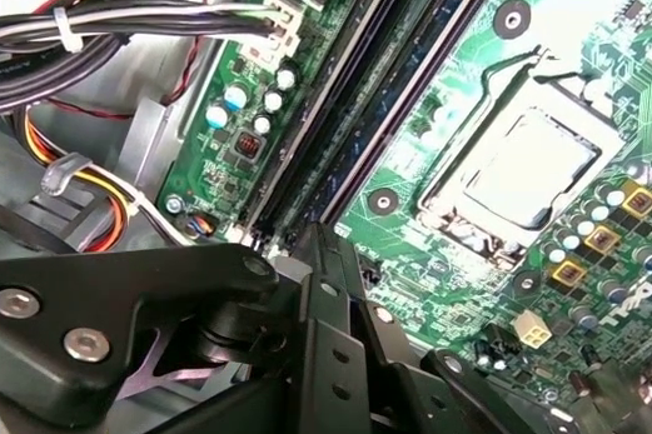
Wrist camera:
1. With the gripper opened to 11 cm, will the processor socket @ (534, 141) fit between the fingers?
Yes.
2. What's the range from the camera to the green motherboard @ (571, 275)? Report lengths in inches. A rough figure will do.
About 8 in.
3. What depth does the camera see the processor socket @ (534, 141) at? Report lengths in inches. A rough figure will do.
About 7 in.
